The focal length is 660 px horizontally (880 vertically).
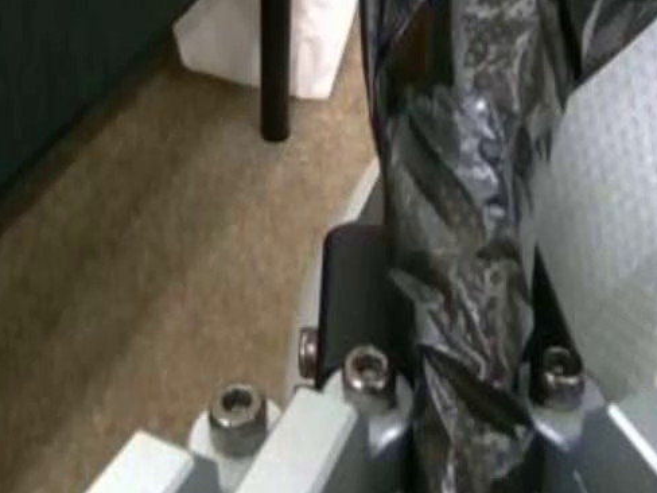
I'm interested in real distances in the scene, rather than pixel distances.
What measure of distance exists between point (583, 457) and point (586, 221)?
0.239ft

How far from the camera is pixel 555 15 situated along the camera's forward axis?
101 millimetres

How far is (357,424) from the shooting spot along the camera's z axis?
87 mm

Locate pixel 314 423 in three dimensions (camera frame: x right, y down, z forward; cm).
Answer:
(-0.2, 1.7, 8.6)

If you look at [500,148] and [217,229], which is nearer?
[500,148]

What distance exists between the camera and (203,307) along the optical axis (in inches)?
19.11

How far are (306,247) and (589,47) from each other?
40.8 centimetres

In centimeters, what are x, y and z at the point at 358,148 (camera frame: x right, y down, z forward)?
(2.6, -6.3, 55.6)

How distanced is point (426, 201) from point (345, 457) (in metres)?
0.03

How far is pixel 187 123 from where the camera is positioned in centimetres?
55.7

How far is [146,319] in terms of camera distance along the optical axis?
1.567ft

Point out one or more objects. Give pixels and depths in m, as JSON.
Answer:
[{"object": "black bag", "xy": [462, 321], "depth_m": 0.093}]

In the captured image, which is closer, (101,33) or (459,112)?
(459,112)

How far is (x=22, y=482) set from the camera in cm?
42.4

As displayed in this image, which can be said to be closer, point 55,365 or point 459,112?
point 459,112

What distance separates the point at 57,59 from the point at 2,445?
0.751 ft

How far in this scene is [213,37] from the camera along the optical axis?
52.4cm

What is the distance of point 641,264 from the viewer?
0.15 meters
